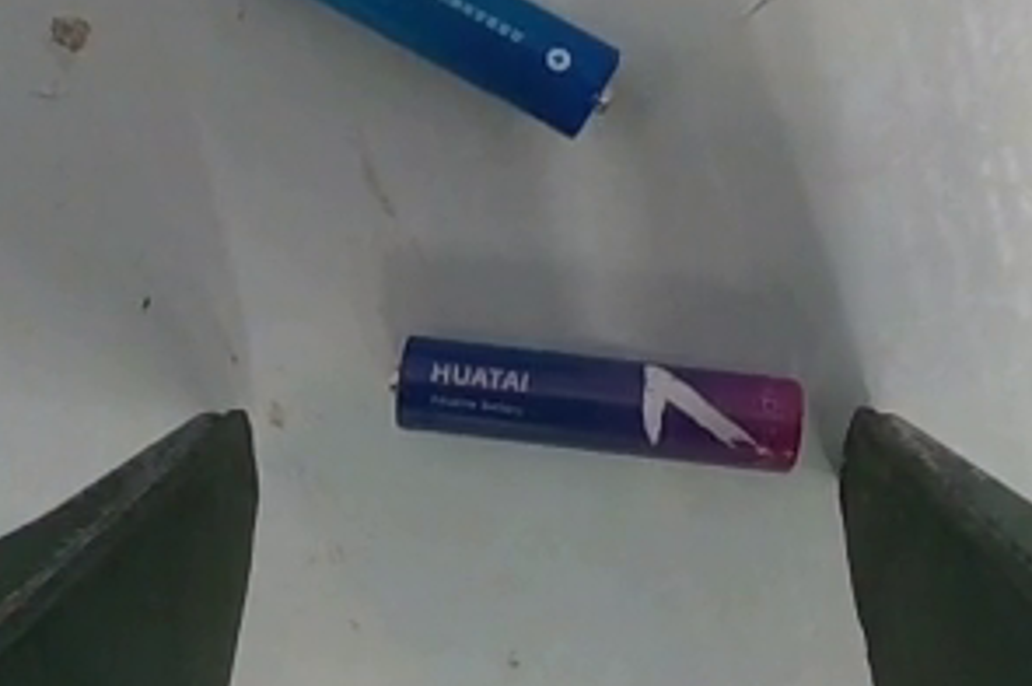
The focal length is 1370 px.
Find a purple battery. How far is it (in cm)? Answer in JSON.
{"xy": [460, 390], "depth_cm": 14.9}
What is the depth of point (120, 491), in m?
0.122
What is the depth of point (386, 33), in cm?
13.8
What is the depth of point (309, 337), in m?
0.155
